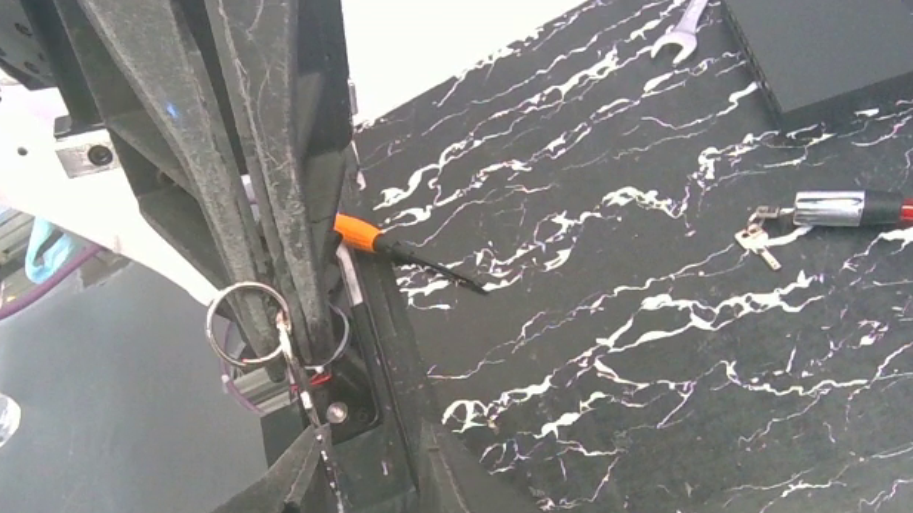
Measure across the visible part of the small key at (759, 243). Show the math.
True size ≈ 3.6 cm
Edges: (745, 229), (780, 264)
Apparent size = √((780 − 745)² + (264 − 229)²) = 49 px
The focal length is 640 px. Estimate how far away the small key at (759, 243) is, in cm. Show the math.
Depth = focal length × true size / apparent size = 640 × 3.6 / 49 = 47.0 cm
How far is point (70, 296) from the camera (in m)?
0.81
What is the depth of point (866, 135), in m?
0.47
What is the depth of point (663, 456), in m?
0.43
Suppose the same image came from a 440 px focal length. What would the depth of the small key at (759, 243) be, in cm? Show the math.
Depth = focal length × true size / apparent size = 440 × 3.6 / 49 = 32.3 cm
